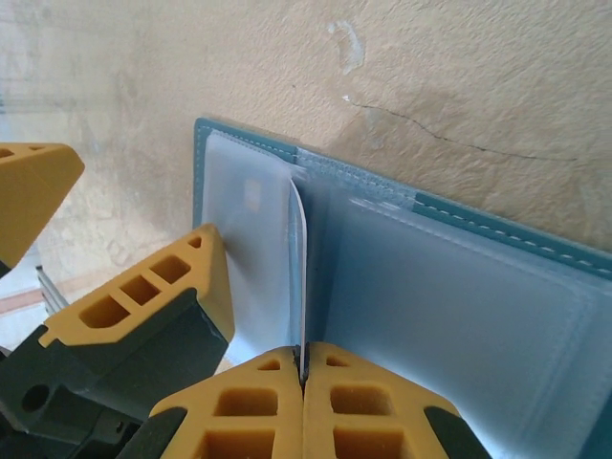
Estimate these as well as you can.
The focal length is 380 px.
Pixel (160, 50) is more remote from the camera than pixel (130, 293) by 54 millimetres.
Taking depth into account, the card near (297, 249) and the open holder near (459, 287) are 53 millimetres apart.
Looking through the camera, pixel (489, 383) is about 88 millimetres away.
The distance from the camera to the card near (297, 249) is 124 millimetres.
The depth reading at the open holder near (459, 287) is 88 millimetres.
